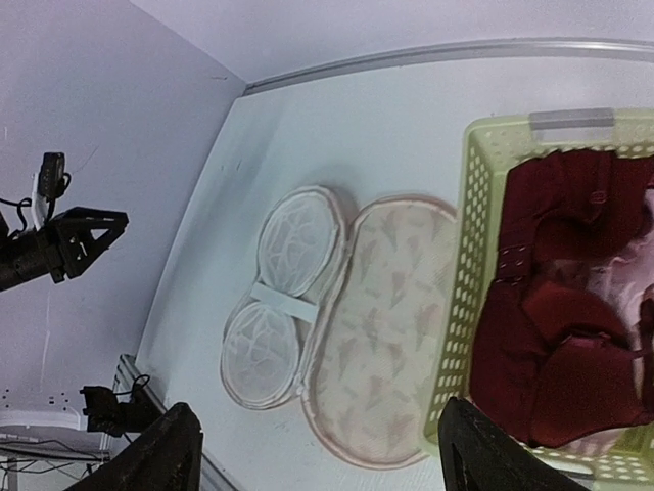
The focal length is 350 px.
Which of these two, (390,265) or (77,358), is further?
(77,358)

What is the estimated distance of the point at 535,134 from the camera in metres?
0.265

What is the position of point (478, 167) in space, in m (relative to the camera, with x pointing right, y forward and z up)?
(0.151, 0.307, 0.075)

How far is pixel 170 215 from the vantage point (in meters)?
0.764

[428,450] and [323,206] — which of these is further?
[323,206]

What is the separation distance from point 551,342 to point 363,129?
0.386 metres

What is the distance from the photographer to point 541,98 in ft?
1.094

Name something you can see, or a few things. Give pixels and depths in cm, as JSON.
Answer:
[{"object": "basket", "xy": [465, 308], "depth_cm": 28.7}]

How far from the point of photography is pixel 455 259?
0.270m

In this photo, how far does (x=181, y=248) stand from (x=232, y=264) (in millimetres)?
213

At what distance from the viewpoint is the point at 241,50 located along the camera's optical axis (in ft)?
2.221

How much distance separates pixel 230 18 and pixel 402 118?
1.334ft

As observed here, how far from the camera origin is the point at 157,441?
0.223 ft

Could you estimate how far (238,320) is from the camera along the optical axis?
51.0 cm

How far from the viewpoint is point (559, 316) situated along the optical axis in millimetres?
212

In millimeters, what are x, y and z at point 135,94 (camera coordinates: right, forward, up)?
(-397, 639, 327)

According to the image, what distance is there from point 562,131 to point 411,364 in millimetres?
272

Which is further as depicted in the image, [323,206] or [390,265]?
[323,206]
